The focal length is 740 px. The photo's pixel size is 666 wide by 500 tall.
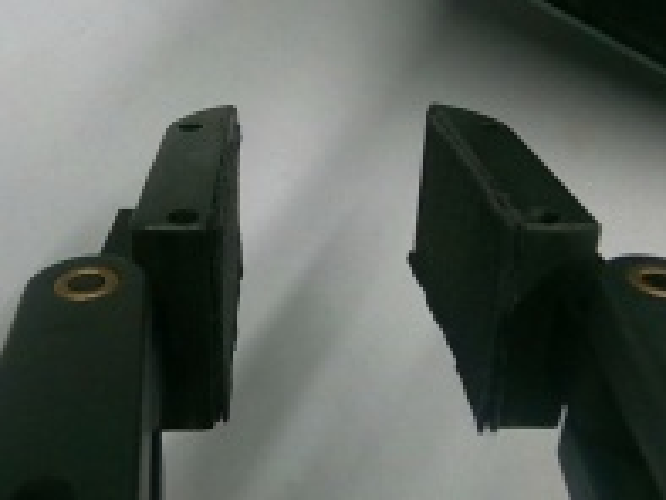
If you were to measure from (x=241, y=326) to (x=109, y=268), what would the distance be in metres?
0.053

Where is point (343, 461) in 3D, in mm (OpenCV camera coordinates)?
(1, 35, 124)

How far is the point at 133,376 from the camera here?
0.063m

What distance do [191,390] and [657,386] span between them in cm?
4.9

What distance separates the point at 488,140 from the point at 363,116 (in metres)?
0.056

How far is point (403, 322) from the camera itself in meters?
0.136

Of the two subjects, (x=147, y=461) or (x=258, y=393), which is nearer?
(x=147, y=461)

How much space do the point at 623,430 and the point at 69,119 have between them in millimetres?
112

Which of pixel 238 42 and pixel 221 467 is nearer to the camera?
pixel 221 467

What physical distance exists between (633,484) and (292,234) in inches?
3.15

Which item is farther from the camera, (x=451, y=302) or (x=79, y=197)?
(x=79, y=197)

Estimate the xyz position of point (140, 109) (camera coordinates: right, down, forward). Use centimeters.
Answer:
(-3.9, -2.8, 14.3)

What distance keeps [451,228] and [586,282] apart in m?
0.023

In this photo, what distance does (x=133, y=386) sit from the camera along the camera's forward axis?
6.2 centimetres

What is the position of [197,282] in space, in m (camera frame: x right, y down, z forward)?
(-0.015, 0.003, 0.080)

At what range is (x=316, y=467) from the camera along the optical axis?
122 millimetres

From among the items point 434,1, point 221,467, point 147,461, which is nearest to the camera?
point 147,461

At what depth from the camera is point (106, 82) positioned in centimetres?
14.4

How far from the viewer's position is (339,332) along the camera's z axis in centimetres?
13.3

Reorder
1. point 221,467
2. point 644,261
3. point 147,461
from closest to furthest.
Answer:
point 147,461
point 644,261
point 221,467

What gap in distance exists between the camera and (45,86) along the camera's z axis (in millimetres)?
141

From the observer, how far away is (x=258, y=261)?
0.135m

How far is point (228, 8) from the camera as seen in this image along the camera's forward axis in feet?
0.515
